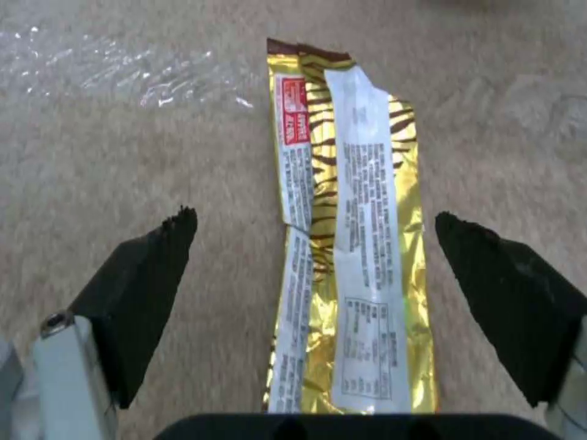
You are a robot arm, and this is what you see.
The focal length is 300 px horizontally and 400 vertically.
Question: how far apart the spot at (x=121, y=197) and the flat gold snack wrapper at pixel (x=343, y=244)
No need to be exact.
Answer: They're about 13 cm apart.

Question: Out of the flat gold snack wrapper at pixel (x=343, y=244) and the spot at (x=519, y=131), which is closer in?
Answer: The flat gold snack wrapper at pixel (x=343, y=244), I think.

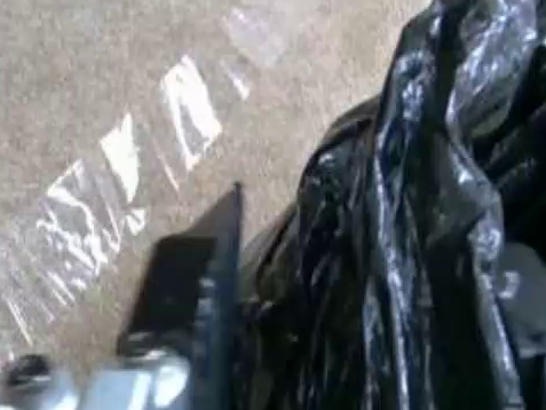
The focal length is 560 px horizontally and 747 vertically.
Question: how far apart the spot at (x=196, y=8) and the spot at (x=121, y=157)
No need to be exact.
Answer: They're about 12 cm apart.

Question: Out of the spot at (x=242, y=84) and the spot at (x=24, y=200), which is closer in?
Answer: The spot at (x=24, y=200), I think.

